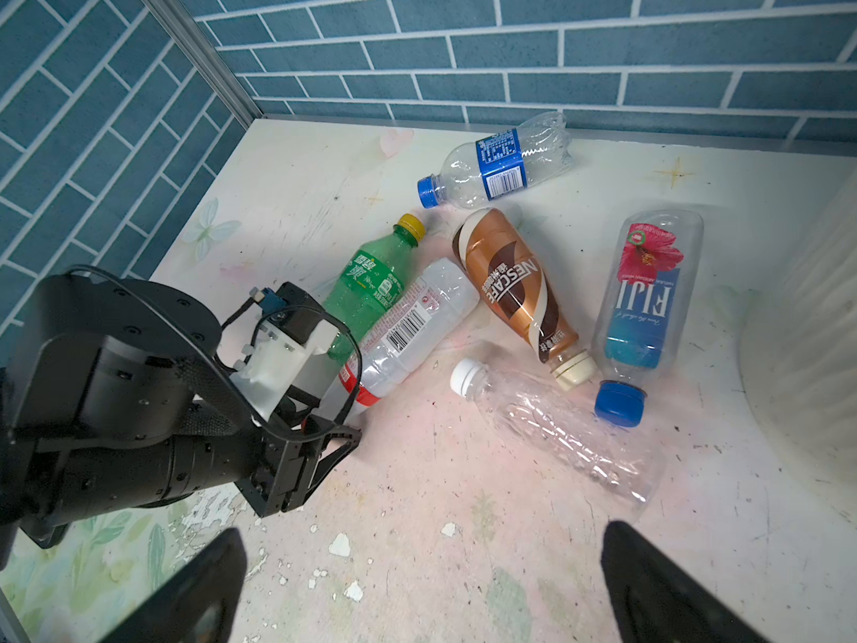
Operator: Once the picture is rotated 180 degrees, which would have the larger top-origin y pixel value, the yellow cap at pixel (408, 222) or the blue-labelled bottle at pixel (640, 320)?
Robot: the yellow cap
Operator: Looking through the back of a transparency of this image, is the blue-labelled bottle at pixel (640, 320) on the left or right of the white bottle at pixel (494, 166)?
Robot: left
Operator: Looking at this photo, which side of the yellow cap at pixel (408, 222) holds the blue-labelled bottle at pixel (640, 320), right or left?
Robot: right
